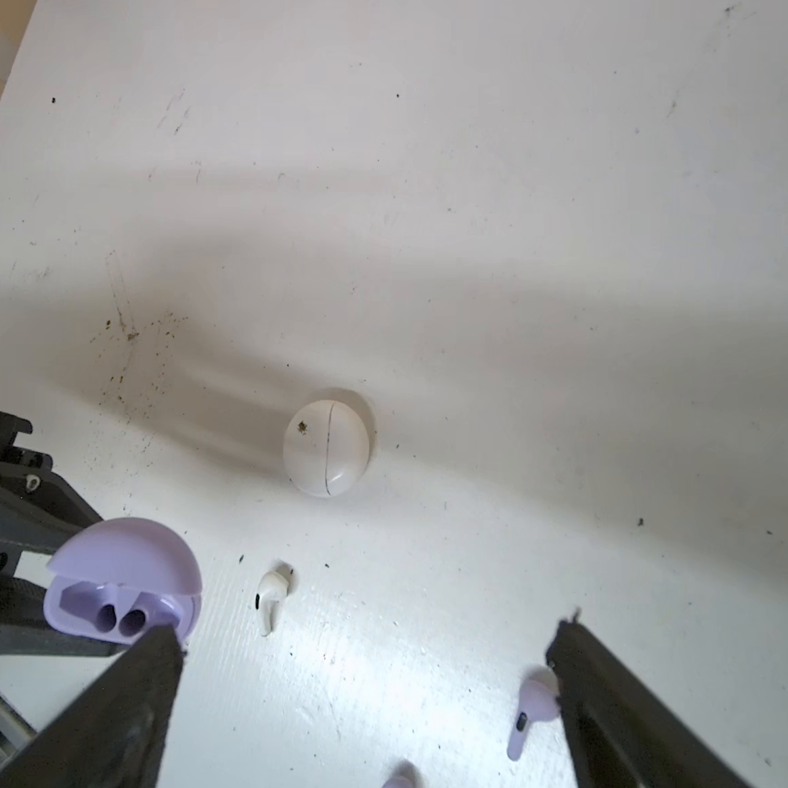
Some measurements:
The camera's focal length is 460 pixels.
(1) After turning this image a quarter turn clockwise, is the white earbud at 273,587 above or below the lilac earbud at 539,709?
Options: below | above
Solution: above
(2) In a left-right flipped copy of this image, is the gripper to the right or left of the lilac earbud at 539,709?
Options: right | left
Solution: right
